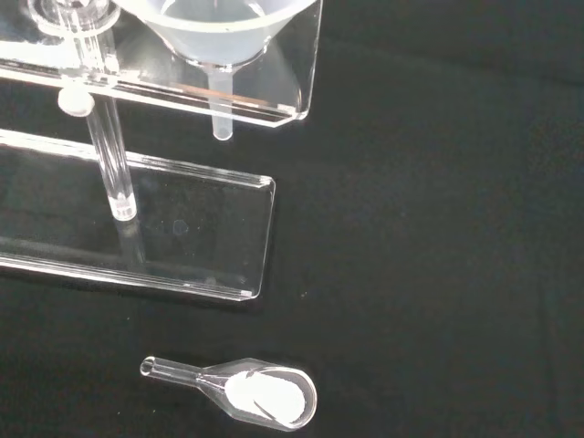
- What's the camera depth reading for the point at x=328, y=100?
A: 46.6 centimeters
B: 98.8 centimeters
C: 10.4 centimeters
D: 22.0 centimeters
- A
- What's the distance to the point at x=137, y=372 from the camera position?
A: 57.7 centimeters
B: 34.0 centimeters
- B
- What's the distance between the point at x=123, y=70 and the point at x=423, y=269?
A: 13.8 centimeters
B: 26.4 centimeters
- B
